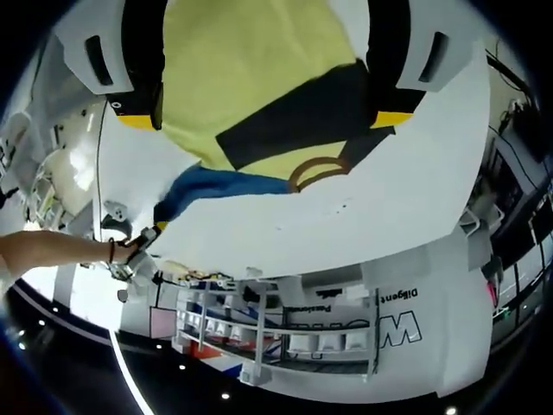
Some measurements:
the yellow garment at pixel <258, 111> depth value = 10 inches
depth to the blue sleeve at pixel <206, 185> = 16 inches
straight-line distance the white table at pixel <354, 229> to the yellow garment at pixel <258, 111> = 19 inches
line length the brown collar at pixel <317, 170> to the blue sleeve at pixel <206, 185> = 10 inches
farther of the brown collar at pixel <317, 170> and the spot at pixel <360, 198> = The spot at pixel <360, 198>
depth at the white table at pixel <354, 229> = 23 inches
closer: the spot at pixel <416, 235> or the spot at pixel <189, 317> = The spot at pixel <416, 235>
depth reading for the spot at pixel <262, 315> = 89 inches
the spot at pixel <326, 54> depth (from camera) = 7 inches
